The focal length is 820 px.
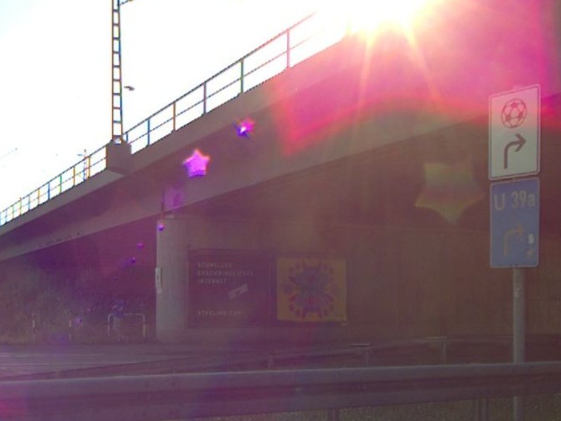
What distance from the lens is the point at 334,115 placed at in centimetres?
2206

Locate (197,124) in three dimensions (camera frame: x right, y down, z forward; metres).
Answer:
(-2.45, -2.42, 24.32)

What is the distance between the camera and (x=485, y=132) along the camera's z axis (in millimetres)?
9765

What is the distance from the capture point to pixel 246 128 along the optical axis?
26051 mm

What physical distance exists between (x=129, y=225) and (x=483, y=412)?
110ft

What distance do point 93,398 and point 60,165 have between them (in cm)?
3597

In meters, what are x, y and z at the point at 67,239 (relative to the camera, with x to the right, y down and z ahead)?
(-13.40, 1.65, 50.57)

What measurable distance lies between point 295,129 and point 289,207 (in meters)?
10.5

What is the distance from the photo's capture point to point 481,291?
40240 millimetres

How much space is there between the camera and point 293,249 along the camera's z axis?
33.9 m

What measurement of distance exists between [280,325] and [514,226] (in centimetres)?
1518

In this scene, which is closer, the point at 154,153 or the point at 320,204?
the point at 154,153

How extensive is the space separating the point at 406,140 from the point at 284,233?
13574 millimetres

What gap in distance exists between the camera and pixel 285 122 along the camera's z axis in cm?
2417

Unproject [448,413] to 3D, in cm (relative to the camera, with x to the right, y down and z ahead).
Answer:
(178, 212, 930)

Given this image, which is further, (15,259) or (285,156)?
(15,259)

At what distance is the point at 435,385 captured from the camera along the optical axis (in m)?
7.39

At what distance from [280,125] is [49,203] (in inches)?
806

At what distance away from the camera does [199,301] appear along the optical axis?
30.9 metres

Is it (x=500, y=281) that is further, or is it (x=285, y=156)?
(x=500, y=281)

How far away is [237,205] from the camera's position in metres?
33.1

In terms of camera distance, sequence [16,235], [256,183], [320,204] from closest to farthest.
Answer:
[256,183]
[320,204]
[16,235]

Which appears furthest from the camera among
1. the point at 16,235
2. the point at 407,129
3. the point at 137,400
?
the point at 16,235
